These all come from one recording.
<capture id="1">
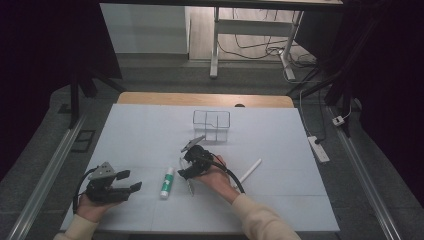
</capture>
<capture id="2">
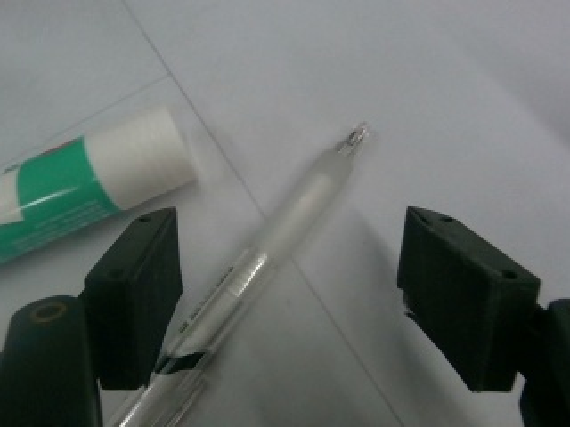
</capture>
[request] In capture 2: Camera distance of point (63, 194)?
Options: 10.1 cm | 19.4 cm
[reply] 10.1 cm
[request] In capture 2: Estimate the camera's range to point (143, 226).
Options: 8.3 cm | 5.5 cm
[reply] 8.3 cm
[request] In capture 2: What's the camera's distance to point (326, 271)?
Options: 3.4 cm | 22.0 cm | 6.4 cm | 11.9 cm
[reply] 11.9 cm
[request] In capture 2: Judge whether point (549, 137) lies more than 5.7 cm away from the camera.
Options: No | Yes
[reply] Yes
